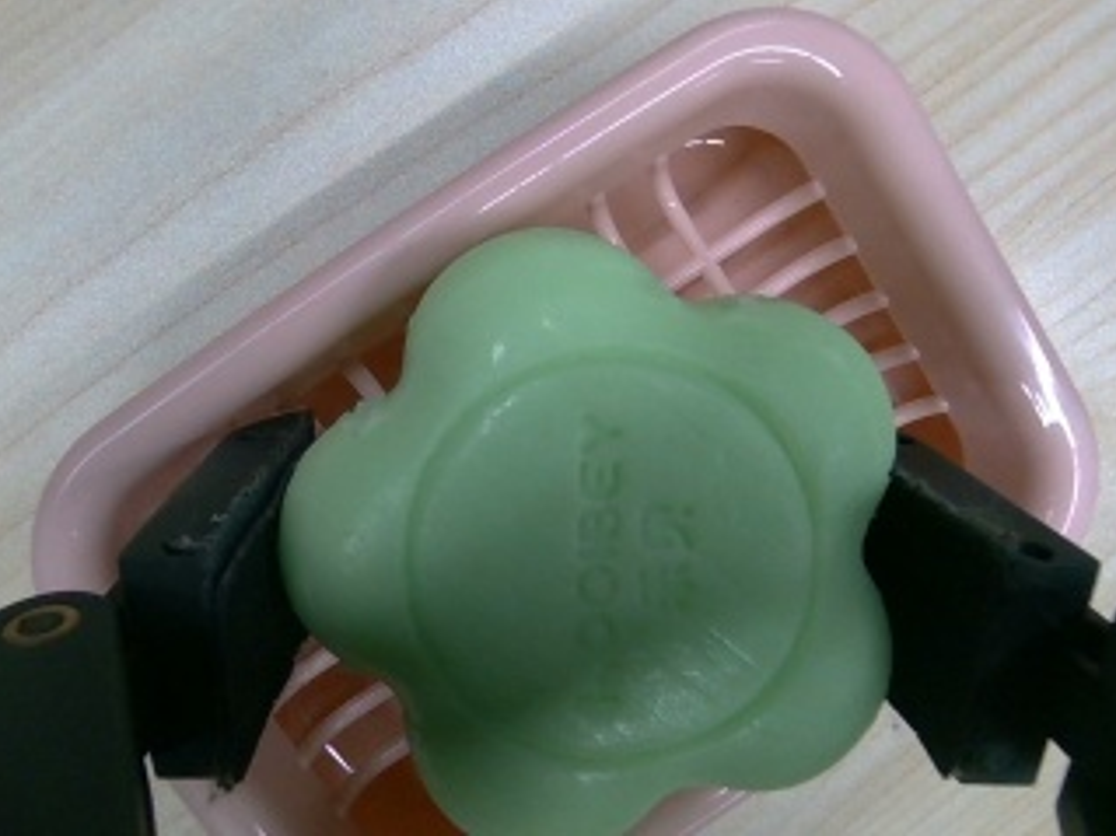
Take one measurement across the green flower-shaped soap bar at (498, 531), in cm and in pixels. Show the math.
Actual size ~ 5.7 cm
Opposite edges: (284, 525), (858, 542)
Apparent size = sqrt((858 - 284)**2 + (542 - 525)**2) = 574 px
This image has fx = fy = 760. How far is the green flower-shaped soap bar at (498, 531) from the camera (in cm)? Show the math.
Distance = focal length * actual size / apparent size = 760 * 5.7 / 574 = 7.5 cm
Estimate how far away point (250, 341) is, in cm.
9.1
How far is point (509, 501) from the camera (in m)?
0.07
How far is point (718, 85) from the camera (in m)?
0.09
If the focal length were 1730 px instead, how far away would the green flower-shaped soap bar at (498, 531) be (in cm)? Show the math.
Distance = focal length * actual size / apparent size = 1730 * 5.7 / 574 = 17.2 cm
